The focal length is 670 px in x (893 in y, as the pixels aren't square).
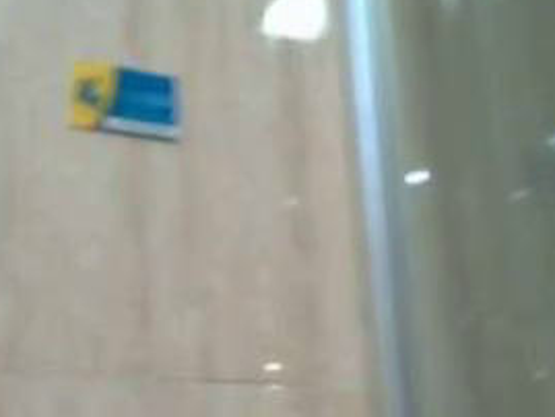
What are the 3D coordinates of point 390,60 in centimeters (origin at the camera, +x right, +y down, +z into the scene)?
(13.7, -13.2, 84.4)

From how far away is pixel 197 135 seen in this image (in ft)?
2.490

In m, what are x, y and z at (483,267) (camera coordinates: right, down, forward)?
(0.219, 0.048, 0.725)

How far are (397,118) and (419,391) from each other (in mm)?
247

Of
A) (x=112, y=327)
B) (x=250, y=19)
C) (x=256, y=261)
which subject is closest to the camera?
(x=112, y=327)

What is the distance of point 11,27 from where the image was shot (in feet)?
2.332

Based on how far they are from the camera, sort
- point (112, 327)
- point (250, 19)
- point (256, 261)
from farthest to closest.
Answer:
1. point (250, 19)
2. point (256, 261)
3. point (112, 327)

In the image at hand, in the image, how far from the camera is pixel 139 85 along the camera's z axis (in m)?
0.750

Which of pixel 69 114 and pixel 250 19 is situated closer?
pixel 69 114

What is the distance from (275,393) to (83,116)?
11.79 inches

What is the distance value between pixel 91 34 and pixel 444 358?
46.3cm

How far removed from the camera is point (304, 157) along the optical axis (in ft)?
2.648

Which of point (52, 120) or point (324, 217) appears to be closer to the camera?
point (52, 120)

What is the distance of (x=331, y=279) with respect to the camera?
0.772 metres

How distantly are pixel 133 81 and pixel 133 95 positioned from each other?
0.043 feet

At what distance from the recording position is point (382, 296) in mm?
765

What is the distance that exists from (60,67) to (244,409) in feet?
1.099

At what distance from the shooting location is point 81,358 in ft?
2.088

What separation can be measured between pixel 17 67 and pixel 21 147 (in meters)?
0.069

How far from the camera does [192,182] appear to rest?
73.9cm

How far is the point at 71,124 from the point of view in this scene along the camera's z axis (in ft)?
2.313

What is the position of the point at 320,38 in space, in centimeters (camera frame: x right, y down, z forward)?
(5.3, -15.8, 87.1)
